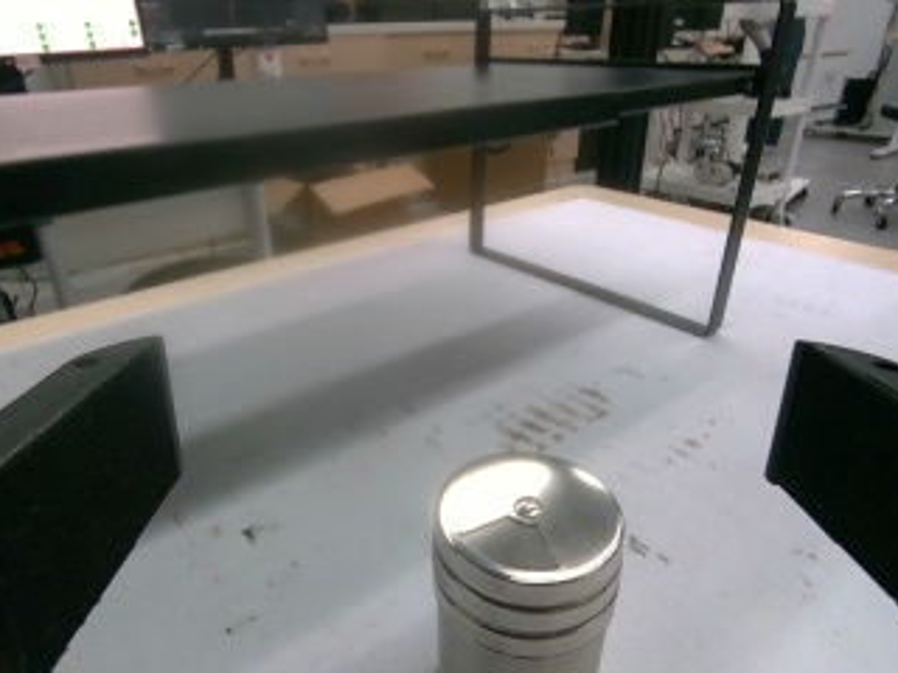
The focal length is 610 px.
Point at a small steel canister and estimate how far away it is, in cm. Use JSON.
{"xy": [526, 517], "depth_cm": 12.9}
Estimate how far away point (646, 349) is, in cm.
35.6
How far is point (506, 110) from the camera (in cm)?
20.9
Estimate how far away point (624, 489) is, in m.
0.251
